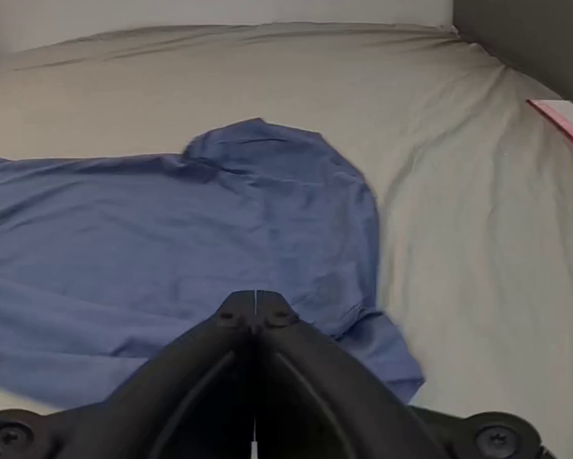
Which is farther from the spot the photo was taken from, the point at (x=65, y=106) or the point at (x=507, y=390)?
the point at (x=65, y=106)

Which is farther from the spot the photo was taken from, the point at (x=140, y=27) or the point at (x=434, y=180)?
the point at (x=140, y=27)

Which is farther from the spot the photo was taken from, the point at (x=361, y=162) or the point at (x=45, y=40)?
the point at (x=45, y=40)

What's the range from the camera to the point at (x=206, y=157)? Report lengths in millimetres.
around 443 mm

Measure how far the point at (x=45, y=40) and the point at (x=434, y=180) are from each other. Report lengths in millimetres.
around 1586 mm

Estimate, in the real 3D scene, the distance from the point at (x=507, y=390) to the point at (x=361, y=162). Report lengths in millimetres.
around 336 mm

